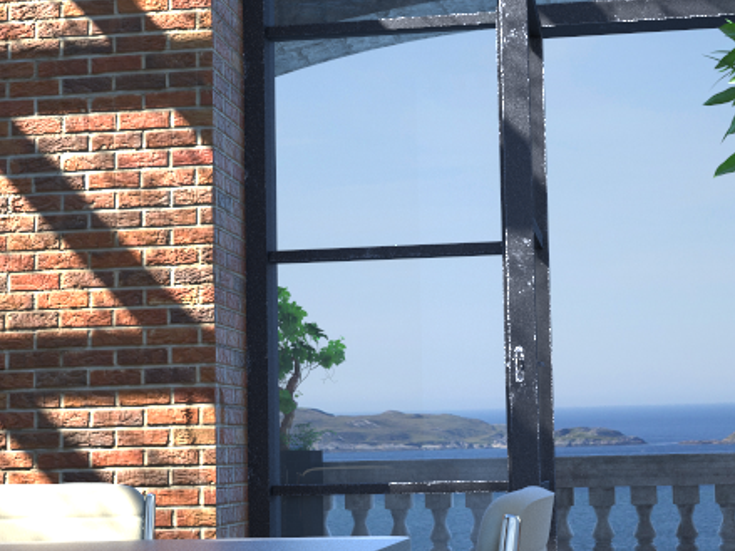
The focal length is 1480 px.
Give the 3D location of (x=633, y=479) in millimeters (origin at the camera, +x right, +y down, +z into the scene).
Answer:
(1506, 1155, 8302)

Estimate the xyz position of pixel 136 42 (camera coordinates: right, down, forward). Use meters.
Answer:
(-0.77, -0.78, 5.05)

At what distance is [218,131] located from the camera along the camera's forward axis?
503cm

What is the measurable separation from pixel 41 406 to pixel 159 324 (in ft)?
1.59

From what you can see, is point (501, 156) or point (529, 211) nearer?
point (529, 211)

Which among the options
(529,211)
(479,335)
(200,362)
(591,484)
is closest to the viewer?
(529,211)

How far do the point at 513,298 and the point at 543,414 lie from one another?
0.83 meters

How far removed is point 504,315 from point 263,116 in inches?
44.4

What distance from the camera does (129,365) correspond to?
4921 mm

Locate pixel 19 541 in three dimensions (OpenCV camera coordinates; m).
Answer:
(-0.72, 0.56, 3.11)

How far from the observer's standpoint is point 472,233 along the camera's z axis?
5247 mm

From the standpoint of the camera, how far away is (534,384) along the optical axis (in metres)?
4.31

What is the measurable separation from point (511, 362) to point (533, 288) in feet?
0.74

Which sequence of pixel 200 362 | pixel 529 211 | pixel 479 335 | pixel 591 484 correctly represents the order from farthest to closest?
pixel 591 484 > pixel 479 335 > pixel 200 362 > pixel 529 211

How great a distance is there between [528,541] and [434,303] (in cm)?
340

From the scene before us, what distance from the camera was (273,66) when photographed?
5453 mm

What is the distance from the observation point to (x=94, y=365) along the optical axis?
16.2 feet

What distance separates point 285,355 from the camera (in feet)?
17.5

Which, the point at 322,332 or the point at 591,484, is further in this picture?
the point at 591,484

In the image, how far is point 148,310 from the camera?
4.93 m

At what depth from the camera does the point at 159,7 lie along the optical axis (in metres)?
5.05

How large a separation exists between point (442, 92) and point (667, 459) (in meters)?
3.66

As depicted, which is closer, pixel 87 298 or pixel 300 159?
pixel 87 298
